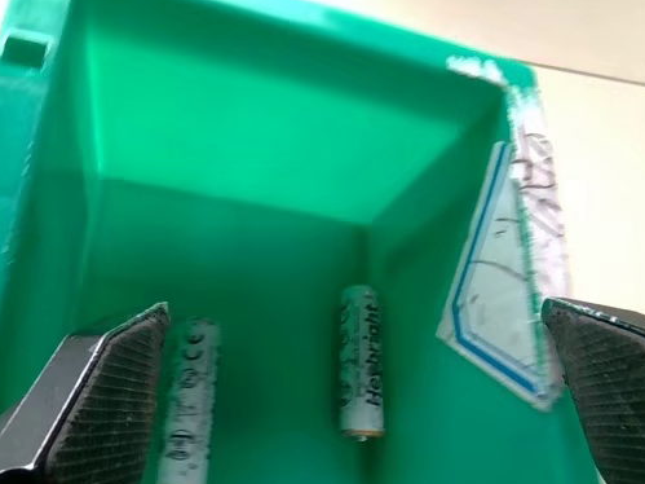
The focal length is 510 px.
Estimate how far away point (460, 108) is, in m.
0.14
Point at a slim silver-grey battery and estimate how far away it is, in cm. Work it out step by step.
Pixel: (359, 329)
Endpoints: (361, 285), (361, 439)
Apparent span = 439 − 285 = 154 px
Physical span ≈ 5.3 cm
Depth = focal length × physical span ÷ apparent span = 510 × 5.3 ÷ 154 = 17.6 cm
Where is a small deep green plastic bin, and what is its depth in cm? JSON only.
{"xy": [193, 196], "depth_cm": 18.5}
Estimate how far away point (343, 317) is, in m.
0.19
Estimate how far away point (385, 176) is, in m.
0.18
